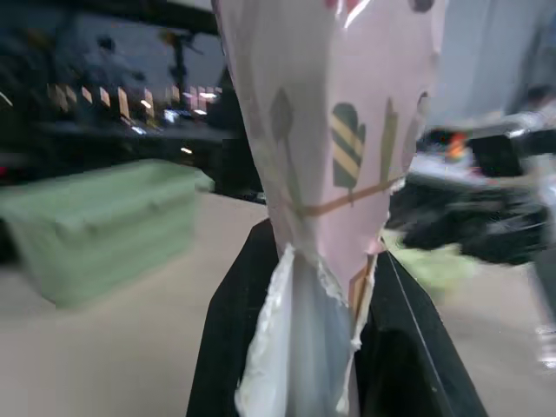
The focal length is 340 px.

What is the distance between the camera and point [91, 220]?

17.1 inches.

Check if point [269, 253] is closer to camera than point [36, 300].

yes

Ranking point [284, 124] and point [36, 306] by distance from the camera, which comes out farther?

Point [36, 306], by depth.

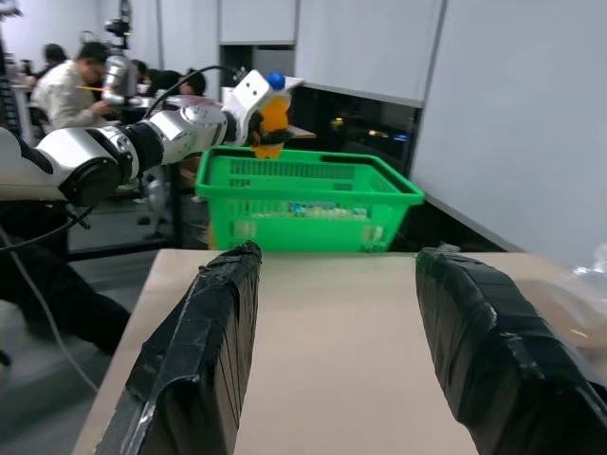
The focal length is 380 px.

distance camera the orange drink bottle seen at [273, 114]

21.8 inches or so.

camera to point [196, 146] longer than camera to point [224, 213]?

no

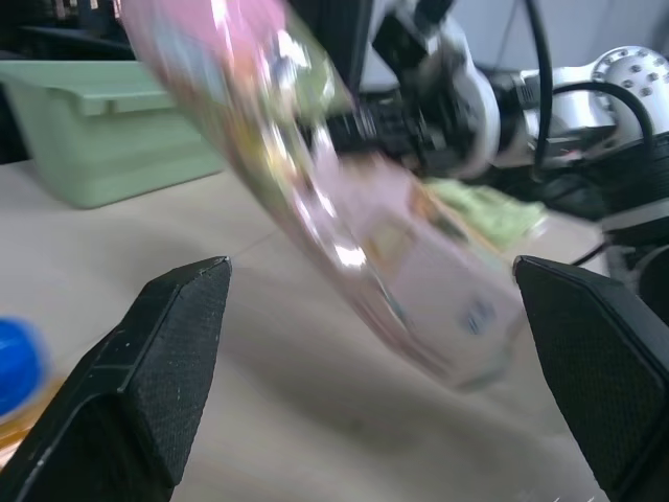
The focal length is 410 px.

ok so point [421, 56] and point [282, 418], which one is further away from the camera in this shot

I think point [282, 418].

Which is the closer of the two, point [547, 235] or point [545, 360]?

Point [545, 360] is closer.

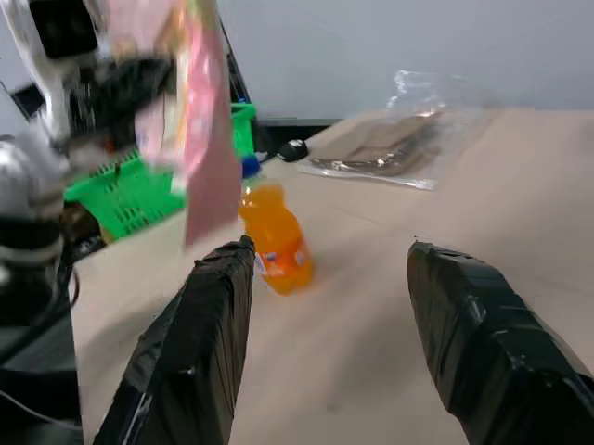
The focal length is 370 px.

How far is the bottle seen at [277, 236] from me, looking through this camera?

14.0 inches from the camera.

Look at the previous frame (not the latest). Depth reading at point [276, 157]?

Point [276, 157] sits about 6.8 inches away.

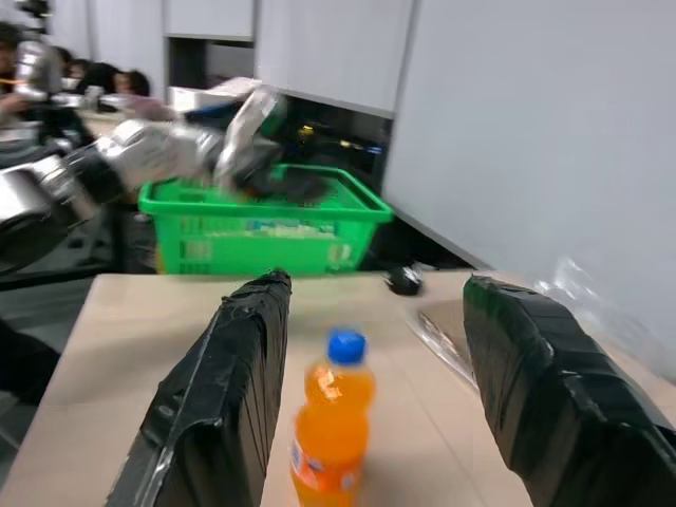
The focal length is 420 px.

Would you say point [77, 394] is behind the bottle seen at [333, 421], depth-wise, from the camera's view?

yes

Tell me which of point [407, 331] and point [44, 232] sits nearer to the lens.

Point [44, 232], I think.

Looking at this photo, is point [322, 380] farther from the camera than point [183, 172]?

no

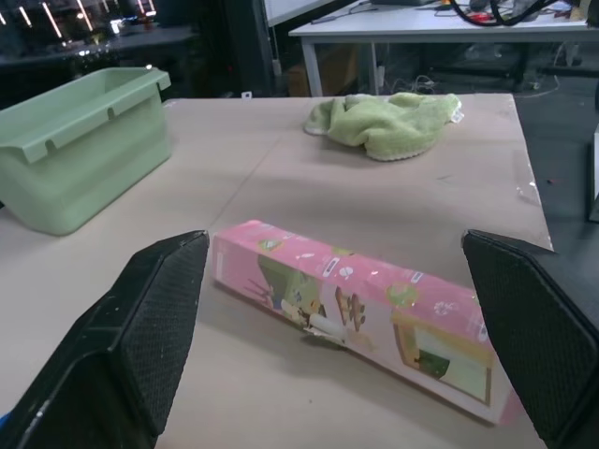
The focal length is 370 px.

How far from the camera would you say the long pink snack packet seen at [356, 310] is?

The depth is 10.5 inches.

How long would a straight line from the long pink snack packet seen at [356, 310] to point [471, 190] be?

About 10.2 inches.

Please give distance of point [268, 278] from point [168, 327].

They're about 9.4 inches apart.

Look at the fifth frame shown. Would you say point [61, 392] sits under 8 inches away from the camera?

no

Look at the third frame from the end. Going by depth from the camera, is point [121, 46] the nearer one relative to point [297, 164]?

yes

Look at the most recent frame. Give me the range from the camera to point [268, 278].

Estimated at 12.3 inches.

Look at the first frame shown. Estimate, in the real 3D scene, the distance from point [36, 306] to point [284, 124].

I get 17.8 inches.

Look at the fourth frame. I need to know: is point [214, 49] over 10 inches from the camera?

no

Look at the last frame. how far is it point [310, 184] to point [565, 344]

The distance is about 17.3 inches.

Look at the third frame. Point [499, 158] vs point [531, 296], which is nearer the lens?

That would be point [531, 296].

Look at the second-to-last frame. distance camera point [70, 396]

Depth: 16.2 inches.

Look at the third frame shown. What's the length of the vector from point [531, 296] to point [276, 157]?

Just about 4.5 inches.

